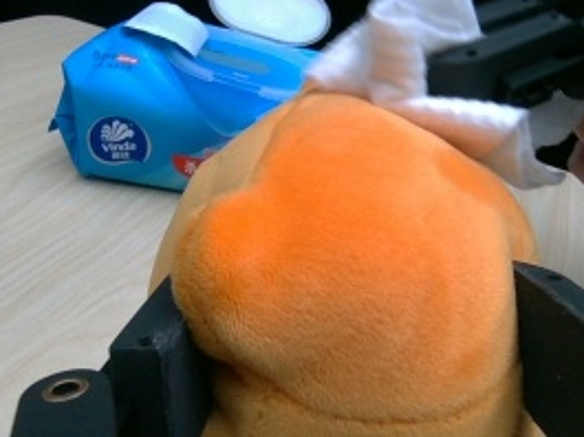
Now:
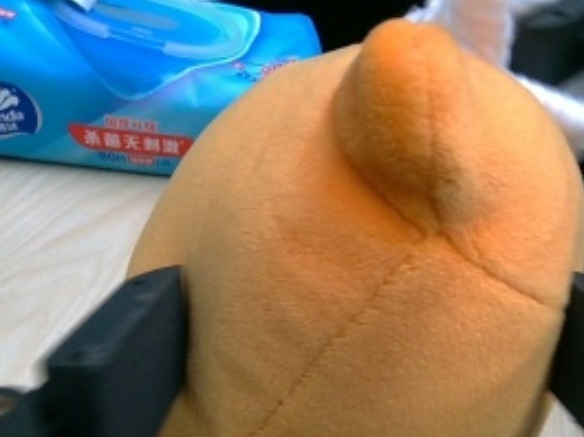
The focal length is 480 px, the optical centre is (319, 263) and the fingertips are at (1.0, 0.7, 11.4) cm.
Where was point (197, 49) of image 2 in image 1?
[286, 93]
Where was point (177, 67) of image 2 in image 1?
[270, 108]
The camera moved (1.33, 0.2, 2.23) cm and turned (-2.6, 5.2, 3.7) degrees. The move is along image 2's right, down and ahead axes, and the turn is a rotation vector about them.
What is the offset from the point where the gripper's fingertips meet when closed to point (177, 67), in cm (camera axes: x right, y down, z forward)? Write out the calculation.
Same point in image 1: (270, 108)
Lens distortion: small
With the camera's turn undone = (270, 108) rotated by (2.6, -5.2, -3.7) degrees = (213, 86)
Shift in x = 213 - 177 = 36 px
Pixels from centre = 213 - 319 = -106 px
Depth = (focal length · move right - pixels from centre · move ahead) / shift = (480 · 1.33 - (-106) · 2.23) / 36 = (638.4 - (-236.38)) / 36 = 874.78 / 36 = 24.3 cm
Right of the camera = (x - centre x) · depth / focal length = (177 - 319) · 24.3 / 480 = -7.2 cm
Down from the camera = (y - centre y) · depth / focal length = (67 - 263) · 24.3 / 480 = -9.9 cm
From the fingertips = (right, down, depth) - fingertips = (-7.2, -9.9, 24.3) - (1.0, 0.7, 11.4) = (-8.2, -10.6, 12.9) cm
Between the fingers? no
